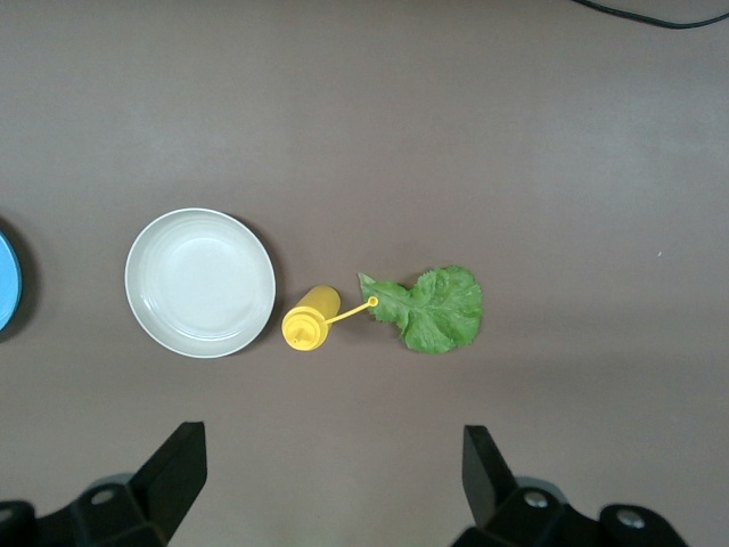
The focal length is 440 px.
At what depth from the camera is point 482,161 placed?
557mm

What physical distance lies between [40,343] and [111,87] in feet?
1.202

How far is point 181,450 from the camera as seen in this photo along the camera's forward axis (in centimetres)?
13.1

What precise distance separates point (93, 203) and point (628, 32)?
71.0cm

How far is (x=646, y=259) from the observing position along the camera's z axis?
570 millimetres

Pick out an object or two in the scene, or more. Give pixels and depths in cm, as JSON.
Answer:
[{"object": "blue plate", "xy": [6, 279], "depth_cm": 58.0}]

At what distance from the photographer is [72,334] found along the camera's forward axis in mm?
611

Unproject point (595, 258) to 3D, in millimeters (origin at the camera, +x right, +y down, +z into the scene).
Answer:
(297, -23, 572)

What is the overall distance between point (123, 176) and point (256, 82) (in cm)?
21.4

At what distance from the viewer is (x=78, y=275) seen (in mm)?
598

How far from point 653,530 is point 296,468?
23.94 inches

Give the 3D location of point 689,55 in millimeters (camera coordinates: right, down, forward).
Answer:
(391, -267, 530)

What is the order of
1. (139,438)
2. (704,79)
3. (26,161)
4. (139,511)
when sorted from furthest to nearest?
(139,438) > (26,161) > (704,79) > (139,511)

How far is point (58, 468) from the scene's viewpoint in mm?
644

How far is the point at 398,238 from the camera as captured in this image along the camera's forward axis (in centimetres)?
57.7

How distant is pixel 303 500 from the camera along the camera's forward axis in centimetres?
64.1

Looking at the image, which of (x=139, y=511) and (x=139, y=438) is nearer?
(x=139, y=511)

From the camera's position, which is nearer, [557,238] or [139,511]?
[139,511]
